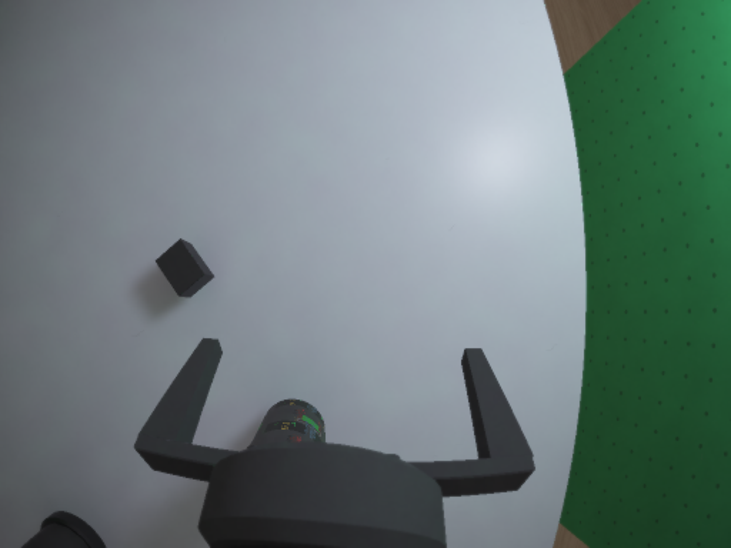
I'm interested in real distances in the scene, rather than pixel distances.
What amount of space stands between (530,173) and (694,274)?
11.92 inches

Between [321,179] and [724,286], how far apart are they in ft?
1.653

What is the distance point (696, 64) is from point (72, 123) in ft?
2.625

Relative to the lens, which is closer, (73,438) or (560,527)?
(73,438)

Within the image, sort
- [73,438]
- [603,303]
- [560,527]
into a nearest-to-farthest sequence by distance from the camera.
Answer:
[73,438] < [603,303] < [560,527]

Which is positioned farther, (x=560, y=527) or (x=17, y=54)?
(x=560, y=527)

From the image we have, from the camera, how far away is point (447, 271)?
1.075 ft

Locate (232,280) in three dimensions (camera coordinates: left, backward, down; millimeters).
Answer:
(113, -306, 5)

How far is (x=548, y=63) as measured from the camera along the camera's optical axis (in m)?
0.366

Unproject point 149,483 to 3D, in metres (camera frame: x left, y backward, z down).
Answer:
(0.206, -0.279, 0.199)

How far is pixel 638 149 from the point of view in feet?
1.575

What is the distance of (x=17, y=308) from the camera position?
27.4 cm

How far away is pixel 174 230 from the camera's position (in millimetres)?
303

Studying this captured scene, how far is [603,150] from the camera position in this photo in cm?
57.4

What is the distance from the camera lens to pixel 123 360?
287 mm

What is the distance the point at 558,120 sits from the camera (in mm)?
359

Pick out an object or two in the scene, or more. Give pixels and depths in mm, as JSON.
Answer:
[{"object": "block", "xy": [184, 269], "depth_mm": 274}]

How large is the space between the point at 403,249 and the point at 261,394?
6.89 inches
